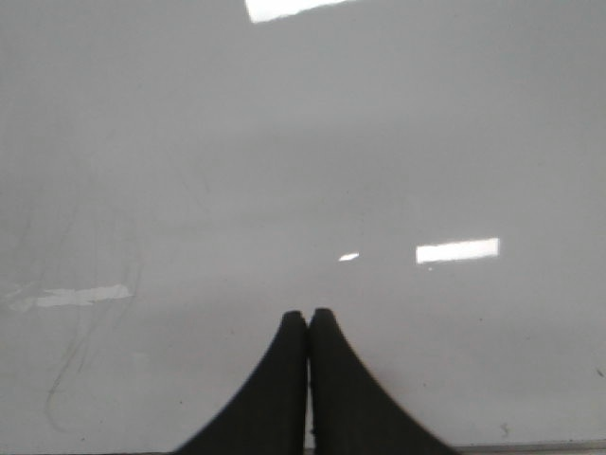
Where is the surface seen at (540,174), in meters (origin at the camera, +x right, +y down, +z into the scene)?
(0.089, -0.016, 0.178)

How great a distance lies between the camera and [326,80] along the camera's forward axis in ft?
0.621

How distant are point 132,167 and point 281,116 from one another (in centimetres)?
6.9

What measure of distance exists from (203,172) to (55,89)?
0.251ft

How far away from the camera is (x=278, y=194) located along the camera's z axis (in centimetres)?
19.2

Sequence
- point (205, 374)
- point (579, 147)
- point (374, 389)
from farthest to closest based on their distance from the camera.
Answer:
point (205, 374)
point (579, 147)
point (374, 389)

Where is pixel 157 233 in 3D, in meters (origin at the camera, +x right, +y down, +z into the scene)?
(-0.064, 0.007, 0.200)

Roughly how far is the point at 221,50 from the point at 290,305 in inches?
4.34

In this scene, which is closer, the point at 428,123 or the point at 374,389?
the point at 374,389

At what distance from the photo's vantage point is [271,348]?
93 millimetres

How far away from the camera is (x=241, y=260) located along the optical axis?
0.195 meters

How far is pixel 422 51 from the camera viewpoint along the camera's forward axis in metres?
0.184

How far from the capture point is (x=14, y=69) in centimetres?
20.8

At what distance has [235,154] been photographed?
0.639 ft

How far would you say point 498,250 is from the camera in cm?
18.1

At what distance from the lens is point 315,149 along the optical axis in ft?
0.624

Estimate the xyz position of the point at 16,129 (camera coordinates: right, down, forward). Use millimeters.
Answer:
(-129, -39, 209)

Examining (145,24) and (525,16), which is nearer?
(525,16)

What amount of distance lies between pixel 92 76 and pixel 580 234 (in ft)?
0.688

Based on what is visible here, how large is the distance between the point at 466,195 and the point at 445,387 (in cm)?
7.6

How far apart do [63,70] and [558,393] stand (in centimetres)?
24.2

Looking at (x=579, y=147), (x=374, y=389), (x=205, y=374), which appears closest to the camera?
(x=374, y=389)
